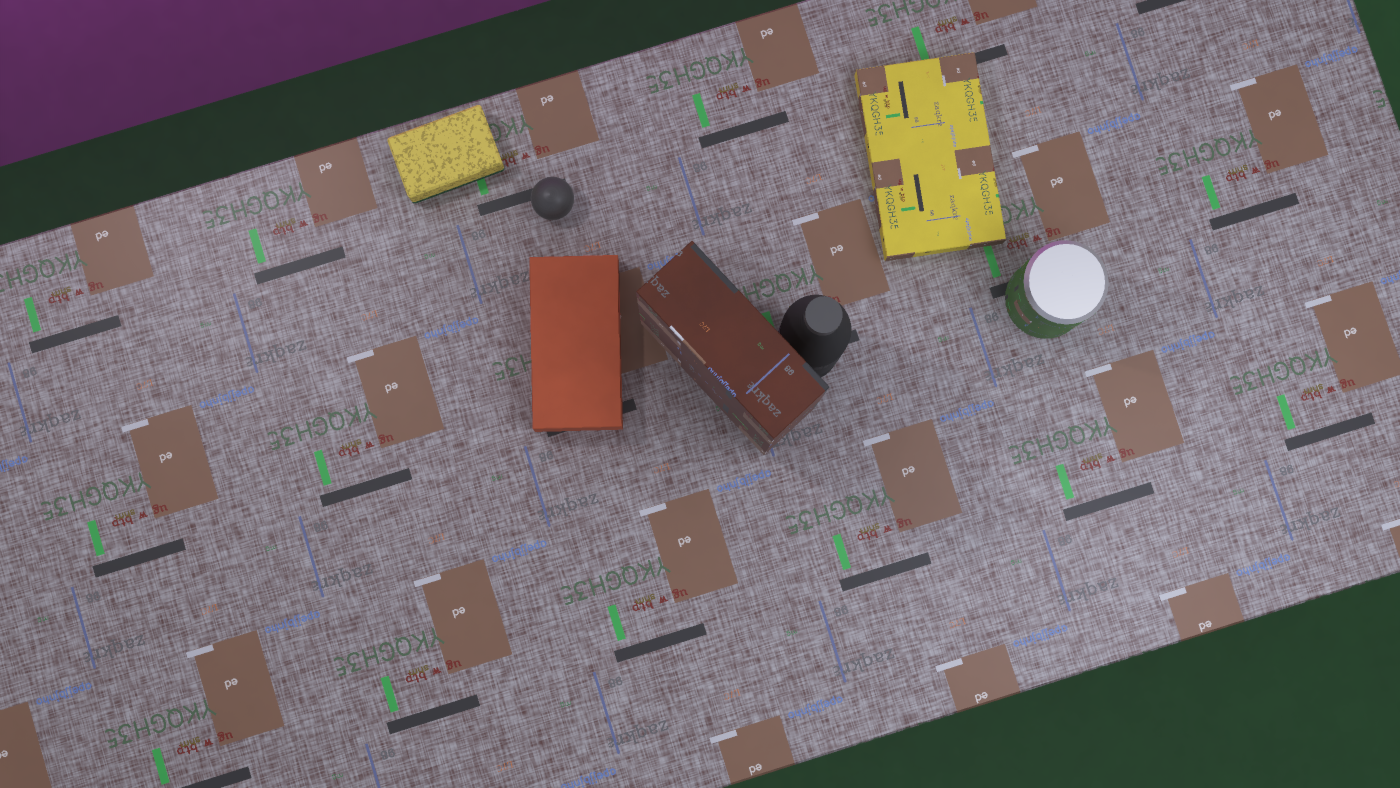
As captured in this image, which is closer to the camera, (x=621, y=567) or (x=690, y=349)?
(x=690, y=349)

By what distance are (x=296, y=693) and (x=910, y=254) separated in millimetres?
686

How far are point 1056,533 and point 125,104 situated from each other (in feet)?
4.756

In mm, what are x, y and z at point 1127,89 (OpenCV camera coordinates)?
(399, -284, 1862)

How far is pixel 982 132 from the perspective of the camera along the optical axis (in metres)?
1.833

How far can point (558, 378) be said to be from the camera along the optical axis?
1796mm

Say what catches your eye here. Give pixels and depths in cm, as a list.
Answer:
- can (1056,289): 173.2 cm
- box (575,343): 180.0 cm

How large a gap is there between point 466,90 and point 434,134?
94.7 centimetres

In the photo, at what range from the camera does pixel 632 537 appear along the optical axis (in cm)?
181.8

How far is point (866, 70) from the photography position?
183.8cm

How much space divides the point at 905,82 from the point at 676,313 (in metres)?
0.366

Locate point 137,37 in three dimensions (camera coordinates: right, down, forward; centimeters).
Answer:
(-67.8, -43.0, 240.5)

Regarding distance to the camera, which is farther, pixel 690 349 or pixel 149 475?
pixel 149 475

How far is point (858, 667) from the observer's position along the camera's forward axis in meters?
1.809

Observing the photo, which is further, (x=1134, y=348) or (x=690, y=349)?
(x=1134, y=348)

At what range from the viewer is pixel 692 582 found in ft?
5.955

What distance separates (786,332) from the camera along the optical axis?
168.8cm

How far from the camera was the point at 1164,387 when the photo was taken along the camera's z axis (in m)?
1.836
